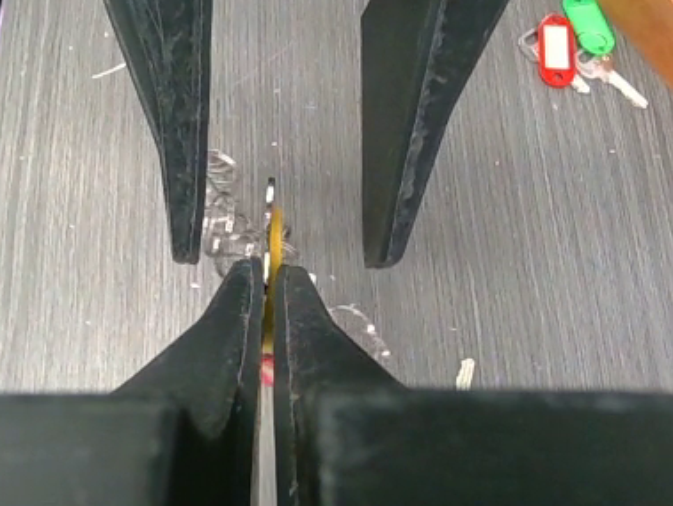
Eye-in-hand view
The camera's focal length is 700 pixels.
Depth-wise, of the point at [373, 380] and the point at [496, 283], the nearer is the point at [373, 380].
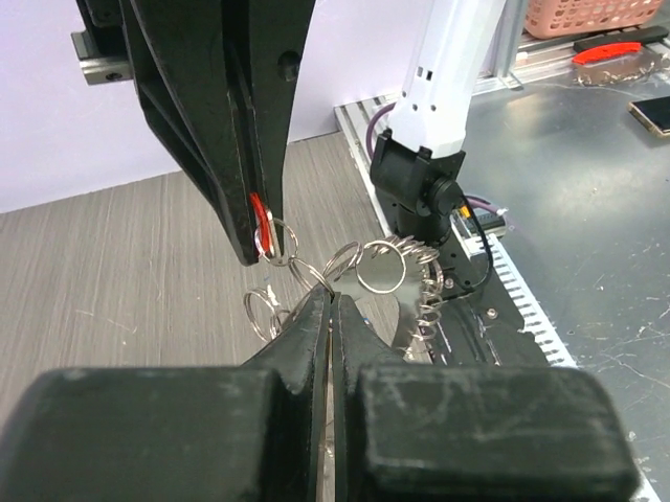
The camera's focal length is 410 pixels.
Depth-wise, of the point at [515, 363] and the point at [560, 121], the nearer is the point at [515, 363].
